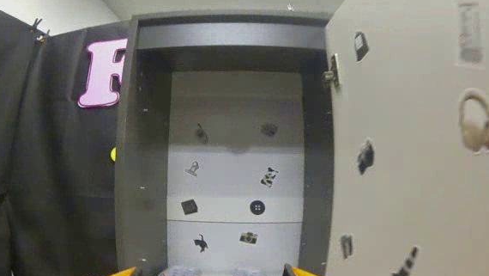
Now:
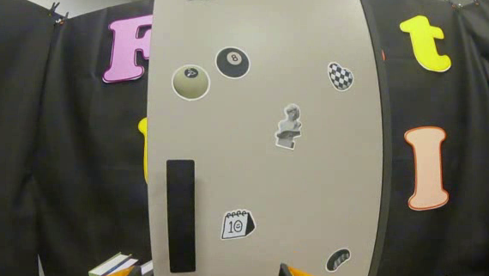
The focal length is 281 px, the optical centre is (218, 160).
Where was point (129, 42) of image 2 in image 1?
[105, 66]
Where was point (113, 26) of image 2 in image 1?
[92, 48]
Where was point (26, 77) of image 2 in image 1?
[2, 102]
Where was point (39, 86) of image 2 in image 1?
[15, 112]
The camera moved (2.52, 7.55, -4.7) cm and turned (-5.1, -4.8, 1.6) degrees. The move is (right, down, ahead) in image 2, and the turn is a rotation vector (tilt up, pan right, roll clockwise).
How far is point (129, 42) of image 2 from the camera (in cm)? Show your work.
In image 1: (105, 66)
Lens distortion: too large to triangulate
Estimated depth ≈ 81.8 cm
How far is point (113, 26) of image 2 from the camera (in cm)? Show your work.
In image 1: (92, 48)
Lens distortion: too large to triangulate
Estimated depth ≈ 84.3 cm
